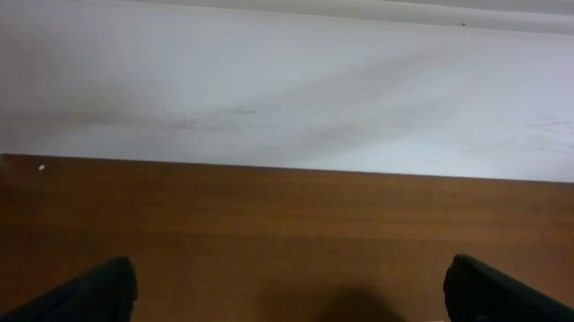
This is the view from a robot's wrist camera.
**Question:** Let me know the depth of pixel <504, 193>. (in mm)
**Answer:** It's about 694 millimetres away.

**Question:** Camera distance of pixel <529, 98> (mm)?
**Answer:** Approximately 507 millimetres.

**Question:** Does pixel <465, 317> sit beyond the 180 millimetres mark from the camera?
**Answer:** no

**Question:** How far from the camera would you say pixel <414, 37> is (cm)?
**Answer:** Somewhere near 42.2 centimetres.

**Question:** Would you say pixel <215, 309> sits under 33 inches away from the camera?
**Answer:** yes

